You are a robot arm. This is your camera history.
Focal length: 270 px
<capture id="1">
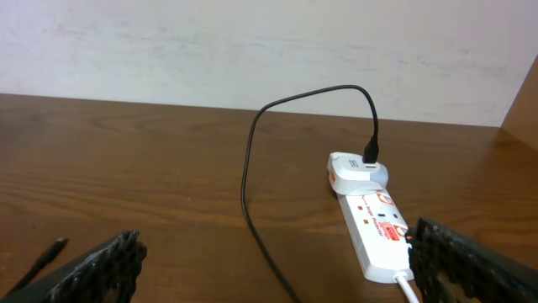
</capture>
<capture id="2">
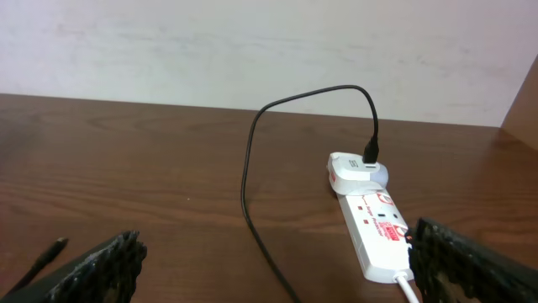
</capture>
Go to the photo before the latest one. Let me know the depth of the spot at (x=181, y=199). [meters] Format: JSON {"answer_m": 0.35}
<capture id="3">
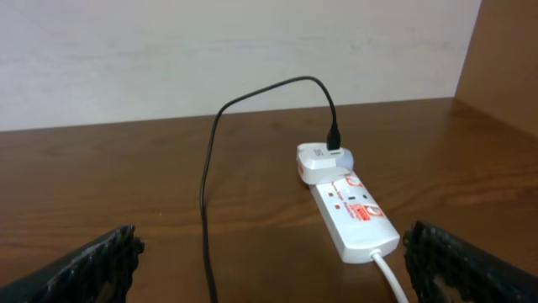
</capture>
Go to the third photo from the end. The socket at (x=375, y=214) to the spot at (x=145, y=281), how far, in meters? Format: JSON {"answer_m": 0.25}
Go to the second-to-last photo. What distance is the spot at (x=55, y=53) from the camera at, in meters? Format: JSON {"answer_m": 0.55}
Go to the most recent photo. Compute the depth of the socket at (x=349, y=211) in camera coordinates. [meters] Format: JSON {"answer_m": 0.31}
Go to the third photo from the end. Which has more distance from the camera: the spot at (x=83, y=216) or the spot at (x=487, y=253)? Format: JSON {"answer": "spot at (x=83, y=216)"}
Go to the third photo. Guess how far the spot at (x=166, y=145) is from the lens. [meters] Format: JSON {"answer_m": 0.50}
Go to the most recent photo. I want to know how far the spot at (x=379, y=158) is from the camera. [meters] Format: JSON {"answer_m": 0.44}
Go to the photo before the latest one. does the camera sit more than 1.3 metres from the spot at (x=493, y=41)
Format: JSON {"answer": false}
